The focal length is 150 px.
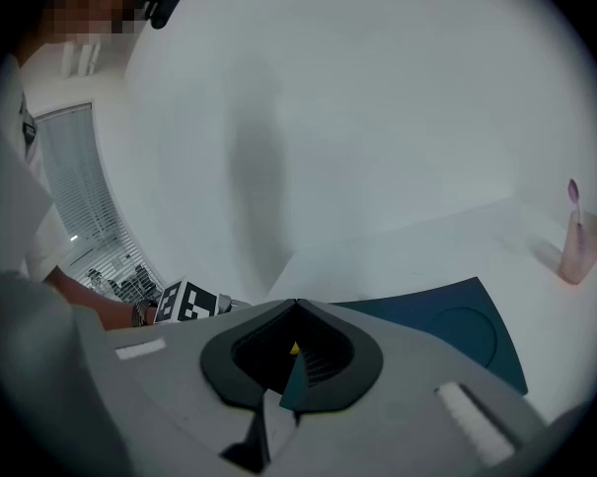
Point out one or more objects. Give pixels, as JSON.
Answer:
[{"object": "lid", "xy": [458, 328]}]

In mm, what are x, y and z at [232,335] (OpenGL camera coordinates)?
(-29, -43, -56)

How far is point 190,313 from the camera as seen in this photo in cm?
14.2

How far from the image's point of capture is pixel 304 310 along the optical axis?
9.2cm

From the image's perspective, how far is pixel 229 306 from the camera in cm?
20.5

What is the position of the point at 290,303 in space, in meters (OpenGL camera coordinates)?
(-0.006, -0.045, -0.099)

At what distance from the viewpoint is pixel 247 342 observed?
0.187 ft

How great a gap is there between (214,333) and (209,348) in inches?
0.40

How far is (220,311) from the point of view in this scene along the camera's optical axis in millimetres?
191

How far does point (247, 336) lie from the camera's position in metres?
0.058

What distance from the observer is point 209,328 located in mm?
58

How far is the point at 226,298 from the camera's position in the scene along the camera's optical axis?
207 millimetres
